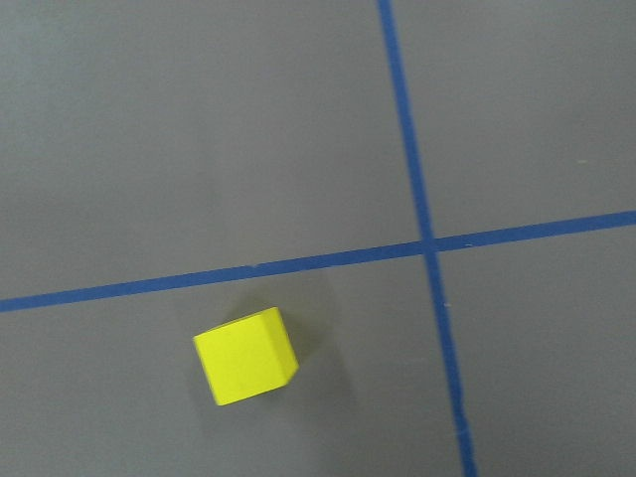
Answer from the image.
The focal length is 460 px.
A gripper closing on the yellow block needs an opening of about 5.9 cm.
